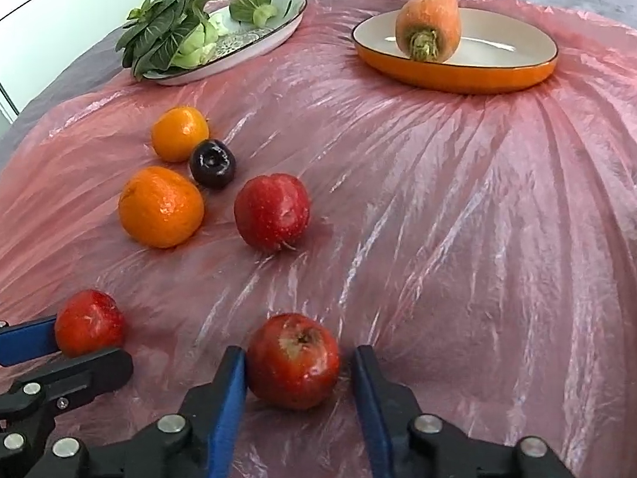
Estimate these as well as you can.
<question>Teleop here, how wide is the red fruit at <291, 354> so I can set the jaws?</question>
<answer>About 2.9 centimetres.</answer>
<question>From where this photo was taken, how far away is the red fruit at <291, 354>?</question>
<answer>About 10.5 centimetres.</answer>
